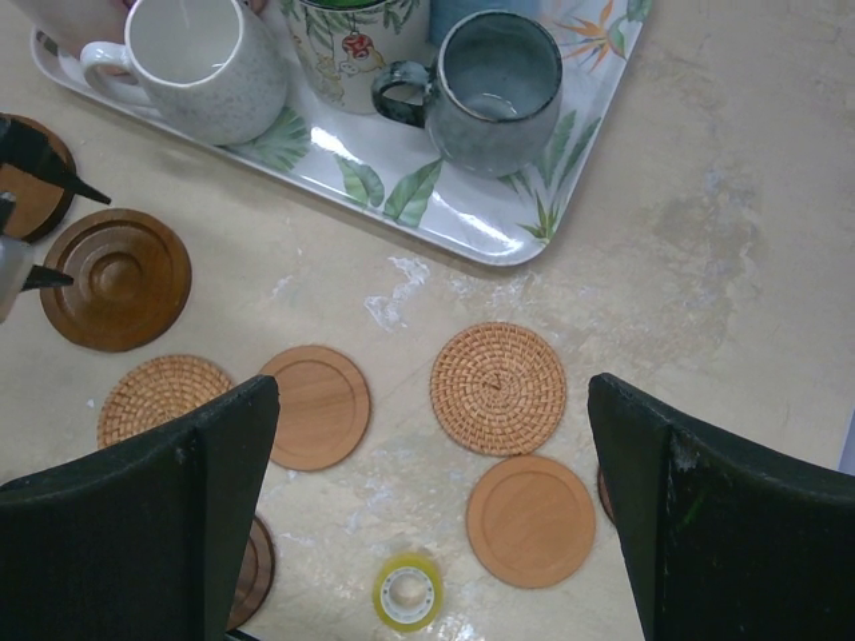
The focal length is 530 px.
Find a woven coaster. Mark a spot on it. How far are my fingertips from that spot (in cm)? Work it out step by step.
Where the fingertips would meet: pixel (432, 383), depth ≈ 15.0 cm
Woven coaster: pixel (497, 379), depth ≈ 38.7 cm
Forward = object depth - fingertip depth = 38.7 - 15.0 = 23.7 cm
Right of the fingertips ≈ 4.6 cm
Down from the fingertips ≈ 2.3 cm
Straight-line distance = √(forward² + right² + down²) = √(23.7² + 4.6² + 2.3²) = 24.3 cm
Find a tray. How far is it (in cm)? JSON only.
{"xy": [376, 166], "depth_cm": 41.1}
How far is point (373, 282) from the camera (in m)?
0.40
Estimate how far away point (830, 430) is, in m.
0.39
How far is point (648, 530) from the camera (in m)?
0.11
